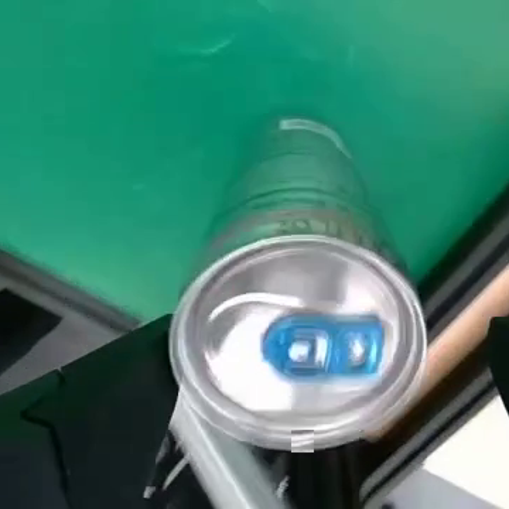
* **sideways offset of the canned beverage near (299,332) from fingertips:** Left by 0.4 inches.
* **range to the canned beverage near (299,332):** 3.5 inches.
